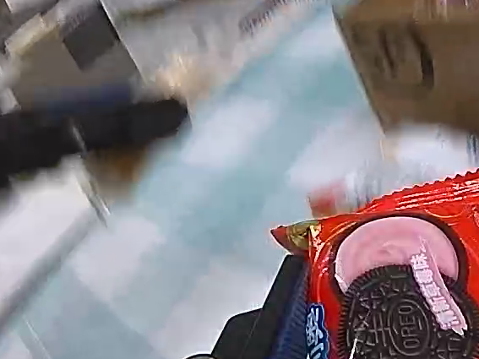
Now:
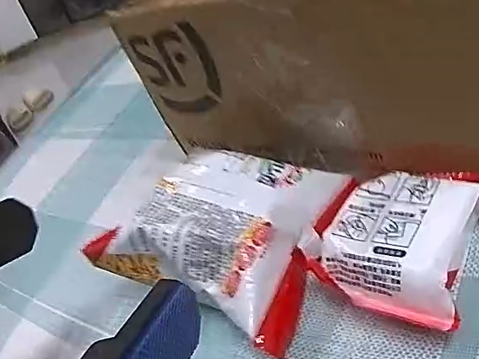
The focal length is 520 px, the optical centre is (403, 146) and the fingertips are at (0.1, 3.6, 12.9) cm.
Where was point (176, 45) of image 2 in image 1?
[400, 43]
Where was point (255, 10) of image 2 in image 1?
[476, 31]
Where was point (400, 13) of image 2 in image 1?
out of view
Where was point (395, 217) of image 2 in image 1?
out of view
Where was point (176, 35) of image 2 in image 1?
[402, 36]
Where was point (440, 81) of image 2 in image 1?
out of view
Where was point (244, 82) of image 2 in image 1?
[455, 80]
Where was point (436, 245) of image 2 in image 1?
out of view
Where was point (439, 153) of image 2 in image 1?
out of view
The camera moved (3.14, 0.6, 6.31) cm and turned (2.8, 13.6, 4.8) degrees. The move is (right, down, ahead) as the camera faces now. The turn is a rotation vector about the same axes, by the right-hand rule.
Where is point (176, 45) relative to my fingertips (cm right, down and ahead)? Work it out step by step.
In image 1: (400, 43)
Lens distortion: too large to triangulate
Depth by eye ≈ 22.6 cm
Right of the camera ≈ -10.8 cm
Down from the camera ≈ -4.8 cm
From the fingertips = (right, down, depth) - fingertips = (-10.8, -4.8, 22.6) - (0.1, 3.6, 12.9) = (-10.9, -8.4, 9.7) cm
Would the fingertips close on that exact spot? no
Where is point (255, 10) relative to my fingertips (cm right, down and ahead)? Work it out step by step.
In image 1: (476, 31)
Lens distortion: too large to triangulate
Depth by eye ≈ 19.6 cm
Right of the camera ≈ -5.9 cm
Down from the camera ≈ -5.4 cm
From the fingertips = (right, down, depth) - fingertips = (-5.9, -5.4, 19.6) - (0.1, 3.6, 12.9) = (-6.0, -9.0, 6.7) cm
Would the fingertips close on that exact spot? no
